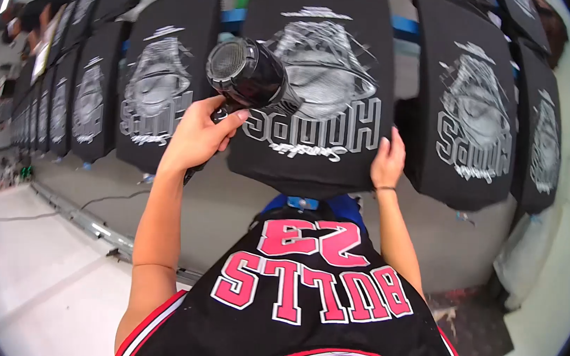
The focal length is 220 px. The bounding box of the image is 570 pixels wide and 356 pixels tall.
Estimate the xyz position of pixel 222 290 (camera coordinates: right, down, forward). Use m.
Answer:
(-0.070, 0.128, 0.215)

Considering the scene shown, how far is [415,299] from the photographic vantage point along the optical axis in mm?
229

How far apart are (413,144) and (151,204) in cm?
61.3

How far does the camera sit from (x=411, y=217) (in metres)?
1.257

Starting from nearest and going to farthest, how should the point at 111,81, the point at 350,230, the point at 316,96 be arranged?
1. the point at 350,230
2. the point at 316,96
3. the point at 111,81

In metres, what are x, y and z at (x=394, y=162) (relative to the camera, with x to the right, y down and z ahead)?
(0.248, -0.034, 0.445)

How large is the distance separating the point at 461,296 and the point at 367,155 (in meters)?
2.006

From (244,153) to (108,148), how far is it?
0.631m

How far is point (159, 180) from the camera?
26.6 cm

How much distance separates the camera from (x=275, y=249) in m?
0.313

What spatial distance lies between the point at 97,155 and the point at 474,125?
1404mm

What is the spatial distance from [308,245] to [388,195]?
0.772ft

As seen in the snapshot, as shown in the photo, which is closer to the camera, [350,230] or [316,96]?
[350,230]

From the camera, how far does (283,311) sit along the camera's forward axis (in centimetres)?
19.0

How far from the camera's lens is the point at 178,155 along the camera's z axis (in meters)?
0.256

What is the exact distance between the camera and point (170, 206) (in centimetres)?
28.9

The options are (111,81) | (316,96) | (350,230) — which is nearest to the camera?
(350,230)

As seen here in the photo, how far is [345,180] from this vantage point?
0.526 metres

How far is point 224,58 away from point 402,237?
0.447 meters

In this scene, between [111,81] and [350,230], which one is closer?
[350,230]

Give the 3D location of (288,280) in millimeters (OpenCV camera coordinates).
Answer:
(5, 123, 238)

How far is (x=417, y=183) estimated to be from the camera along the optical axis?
0.488 m
